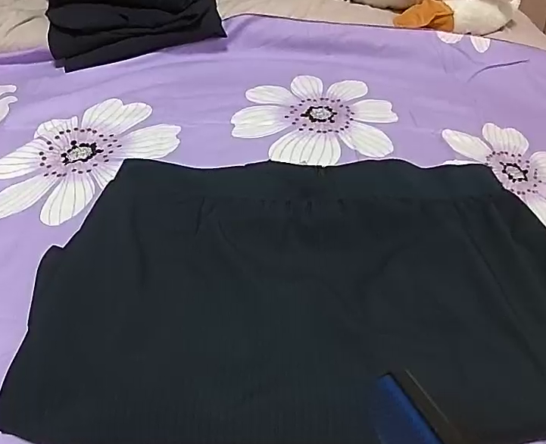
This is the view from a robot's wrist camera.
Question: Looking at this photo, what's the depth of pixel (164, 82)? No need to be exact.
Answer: 694 millimeters.

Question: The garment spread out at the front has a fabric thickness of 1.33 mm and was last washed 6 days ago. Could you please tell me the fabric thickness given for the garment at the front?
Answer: 1.33 mm

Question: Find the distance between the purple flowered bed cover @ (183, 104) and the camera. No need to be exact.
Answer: 653 millimeters.

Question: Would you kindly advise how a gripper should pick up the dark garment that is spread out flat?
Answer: Pinch it gently at the edge of the waistband and lift slowly so the fabric does not bunch up.

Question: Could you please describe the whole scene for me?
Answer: A dark garment is laid out flat on a purple sheet printed with large white flowers. Behind it there is a folded pile of dark fabric on the left, and part of a white and orange soft-looking item at the top right. The tip of a blue and black object shows at the bottom edge.

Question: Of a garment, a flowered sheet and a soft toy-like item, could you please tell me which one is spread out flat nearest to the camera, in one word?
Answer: Garment

